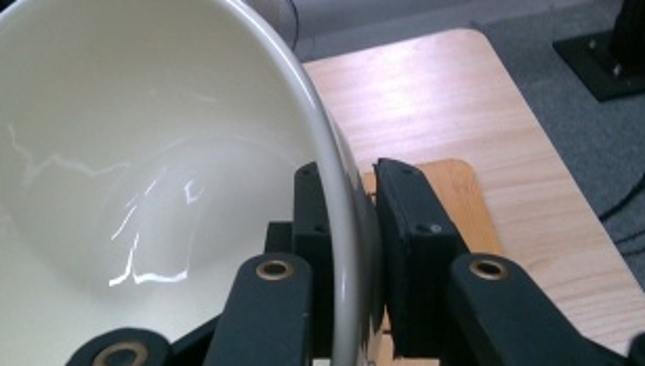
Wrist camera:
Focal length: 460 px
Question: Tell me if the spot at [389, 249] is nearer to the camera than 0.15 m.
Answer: yes

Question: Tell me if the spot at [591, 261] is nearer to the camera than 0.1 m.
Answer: no

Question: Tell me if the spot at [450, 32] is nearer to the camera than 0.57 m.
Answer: yes

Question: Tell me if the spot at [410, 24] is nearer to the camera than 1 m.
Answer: no

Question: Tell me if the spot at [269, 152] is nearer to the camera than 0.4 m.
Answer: yes

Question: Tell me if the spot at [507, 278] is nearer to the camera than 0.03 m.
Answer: no

